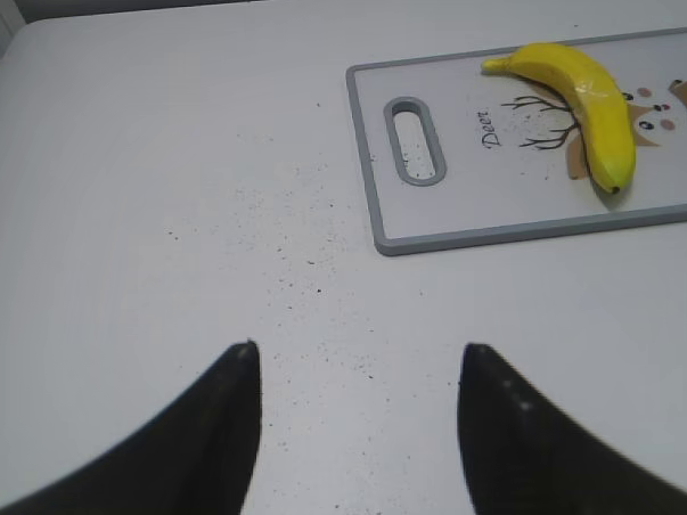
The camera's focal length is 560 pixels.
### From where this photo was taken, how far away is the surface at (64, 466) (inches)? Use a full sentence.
From the lens, the surface at (64, 466) is about 13.1 inches away.

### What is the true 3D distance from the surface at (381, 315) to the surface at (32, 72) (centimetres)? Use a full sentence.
In the real scene, the surface at (381, 315) and the surface at (32, 72) are separated by 45.4 centimetres, point to point.

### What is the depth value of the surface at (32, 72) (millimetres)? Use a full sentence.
Along the camera's viewing axis, the surface at (32, 72) is 572 millimetres out.

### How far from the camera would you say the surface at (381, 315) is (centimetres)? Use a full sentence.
In camera coordinates, the surface at (381, 315) has a depth of 38.0 centimetres.

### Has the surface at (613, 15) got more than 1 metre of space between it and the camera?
No

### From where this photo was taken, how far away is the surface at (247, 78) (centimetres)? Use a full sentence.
The estimated depth of the surface at (247, 78) from the camera is 54.5 centimetres.

